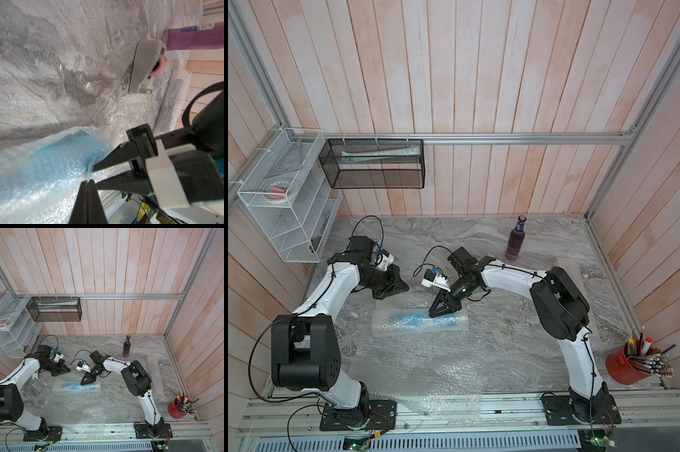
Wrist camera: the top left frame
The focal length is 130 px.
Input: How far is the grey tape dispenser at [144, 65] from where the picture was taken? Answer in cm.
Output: Approximately 30.8 centimeters.
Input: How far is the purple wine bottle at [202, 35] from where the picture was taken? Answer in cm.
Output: Approximately 35.9 centimeters.
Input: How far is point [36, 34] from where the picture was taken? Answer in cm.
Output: Approximately 13.8 centimeters.
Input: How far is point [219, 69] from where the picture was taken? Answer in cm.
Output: Approximately 69.8 centimeters.
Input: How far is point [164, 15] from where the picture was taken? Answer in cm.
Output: Approximately 37.7 centimeters.
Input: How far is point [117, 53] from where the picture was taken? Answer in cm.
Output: Approximately 26.5 centimeters.
